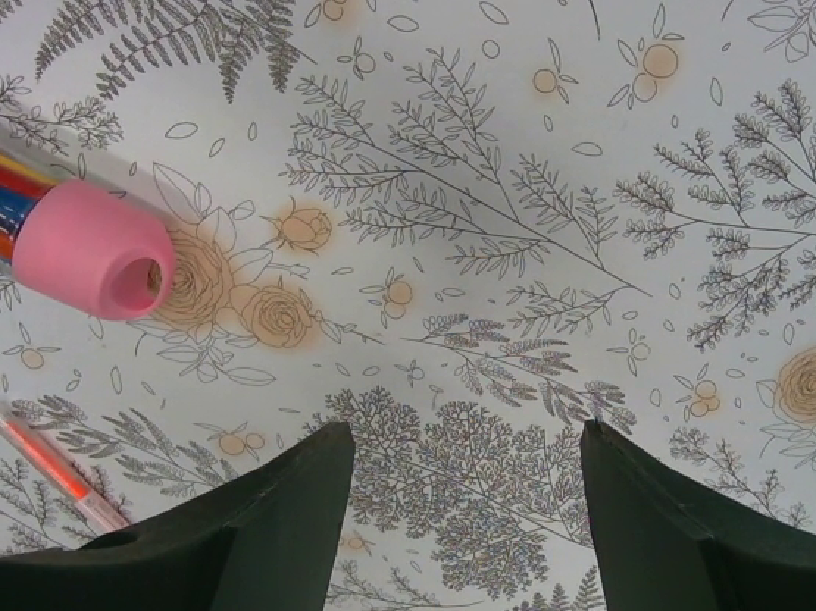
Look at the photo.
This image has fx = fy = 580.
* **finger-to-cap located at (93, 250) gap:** 0.14 m
